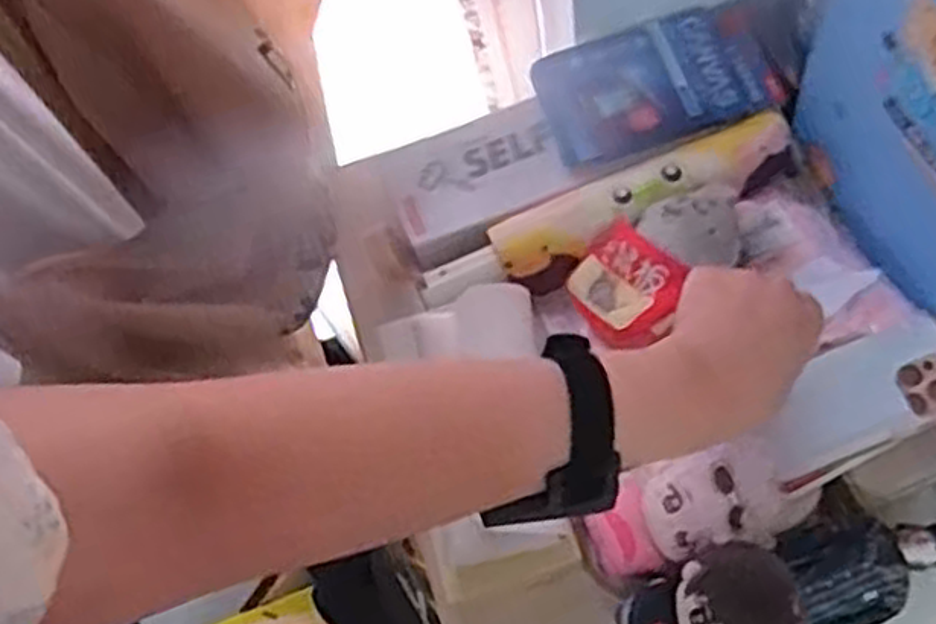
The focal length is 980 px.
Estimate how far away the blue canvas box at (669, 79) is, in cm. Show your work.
Opposite edges: (545, 119), (761, 45)
True size ≈ 17.3 cm
Size in pixels = √((761 − 545)² + (119 − 45)²) = 228 px
Distance from the camera = focal length × true size ÷ size in pixels = 980 × 17.3 ÷ 228 = 74.4 cm
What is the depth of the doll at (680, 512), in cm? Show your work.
Opposite edges: (587, 558), (818, 493)
True size ≈ 14.8 cm
Size in pixels = √((818 − 587)² + (558 − 493)²) = 240 px
Distance from the camera = focal length × true size ÷ size in pixels = 980 × 14.8 ÷ 240 = 60.4 cm
